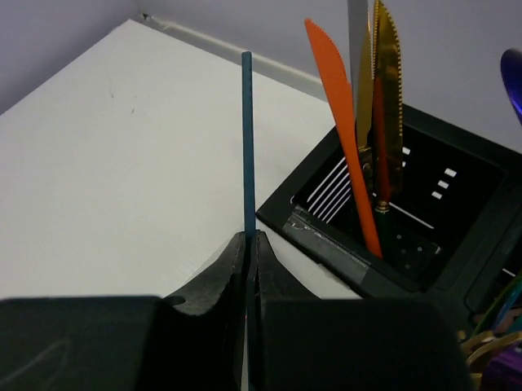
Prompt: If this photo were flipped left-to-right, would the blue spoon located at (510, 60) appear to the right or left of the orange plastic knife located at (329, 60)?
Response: left

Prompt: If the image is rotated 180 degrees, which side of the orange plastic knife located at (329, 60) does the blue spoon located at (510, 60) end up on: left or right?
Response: left

